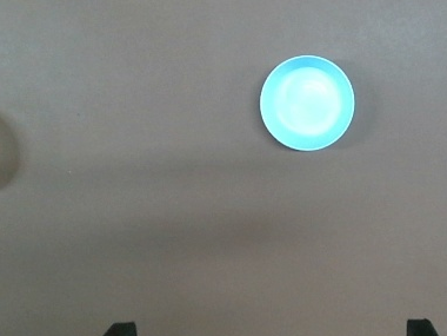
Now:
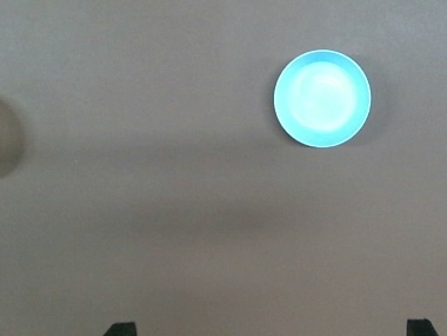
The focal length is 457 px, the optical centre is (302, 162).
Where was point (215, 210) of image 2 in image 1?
[208, 216]
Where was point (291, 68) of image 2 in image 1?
[275, 75]
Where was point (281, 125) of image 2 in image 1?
[268, 130]
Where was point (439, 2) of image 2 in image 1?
[418, 6]
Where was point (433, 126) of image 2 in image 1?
[418, 127]
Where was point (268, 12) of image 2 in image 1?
[253, 21]
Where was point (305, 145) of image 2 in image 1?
[292, 149]
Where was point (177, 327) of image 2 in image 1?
[173, 333]
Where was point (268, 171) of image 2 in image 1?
[258, 176]
